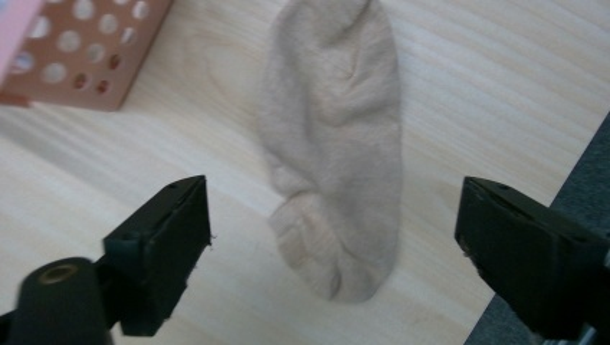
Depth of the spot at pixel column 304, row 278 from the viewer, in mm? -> 183
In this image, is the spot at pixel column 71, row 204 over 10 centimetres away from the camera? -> yes
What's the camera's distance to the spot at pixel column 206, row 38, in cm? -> 18.1
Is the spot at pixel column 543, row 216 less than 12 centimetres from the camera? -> yes
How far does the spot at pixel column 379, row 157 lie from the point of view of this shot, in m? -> 0.177
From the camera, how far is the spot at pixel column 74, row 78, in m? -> 0.141
